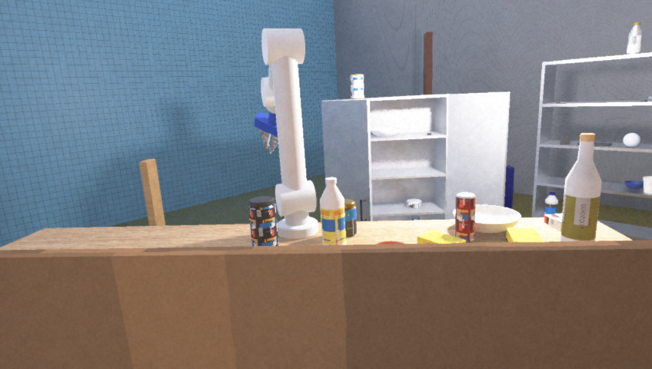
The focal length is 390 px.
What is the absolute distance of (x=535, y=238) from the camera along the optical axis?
3.309 feet

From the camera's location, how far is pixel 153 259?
38.0 centimetres

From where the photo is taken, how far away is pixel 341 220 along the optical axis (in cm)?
109.3

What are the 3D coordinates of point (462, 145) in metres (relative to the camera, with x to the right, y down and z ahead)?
(0.678, -0.193, 1.939)

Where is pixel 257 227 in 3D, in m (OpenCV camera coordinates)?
(-0.190, 0.119, 1.090)

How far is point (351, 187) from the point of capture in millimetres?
1905

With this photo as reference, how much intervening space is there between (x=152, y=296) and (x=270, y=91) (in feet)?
3.32

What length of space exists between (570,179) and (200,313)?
94.5cm

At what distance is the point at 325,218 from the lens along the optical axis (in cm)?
108.8

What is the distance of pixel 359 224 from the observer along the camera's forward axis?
1298 millimetres

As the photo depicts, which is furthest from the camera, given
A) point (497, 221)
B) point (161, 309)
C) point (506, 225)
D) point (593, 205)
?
point (497, 221)

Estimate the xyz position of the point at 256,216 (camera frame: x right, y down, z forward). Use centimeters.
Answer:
(-19.3, 8.9, 108.4)

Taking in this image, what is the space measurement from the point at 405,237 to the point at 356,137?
0.76m

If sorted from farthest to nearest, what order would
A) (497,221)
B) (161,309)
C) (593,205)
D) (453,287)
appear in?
(497,221)
(593,205)
(161,309)
(453,287)

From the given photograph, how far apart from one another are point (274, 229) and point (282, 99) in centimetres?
37.7

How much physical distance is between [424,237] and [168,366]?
0.77m

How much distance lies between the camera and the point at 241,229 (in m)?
1.31

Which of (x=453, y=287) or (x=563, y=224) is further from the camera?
(x=563, y=224)

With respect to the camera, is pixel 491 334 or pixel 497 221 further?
pixel 497 221

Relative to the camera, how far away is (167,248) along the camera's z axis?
0.40m

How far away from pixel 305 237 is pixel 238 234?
0.23 metres

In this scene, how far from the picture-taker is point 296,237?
3.905 feet

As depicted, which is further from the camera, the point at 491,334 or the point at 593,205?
the point at 593,205
